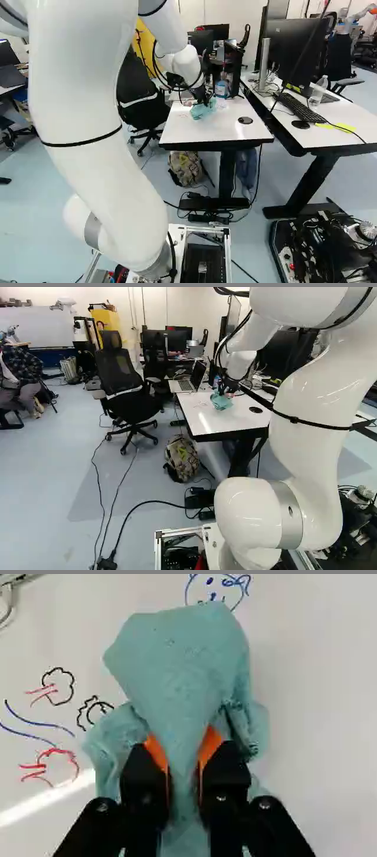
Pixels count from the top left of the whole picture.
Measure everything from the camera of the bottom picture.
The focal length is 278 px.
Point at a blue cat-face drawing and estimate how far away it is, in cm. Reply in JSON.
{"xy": [215, 585], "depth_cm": 34.6}
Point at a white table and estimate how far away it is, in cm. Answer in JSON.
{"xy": [319, 805], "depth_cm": 26.0}
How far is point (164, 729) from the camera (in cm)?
13.9
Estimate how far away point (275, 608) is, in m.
0.325
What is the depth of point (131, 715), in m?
0.175
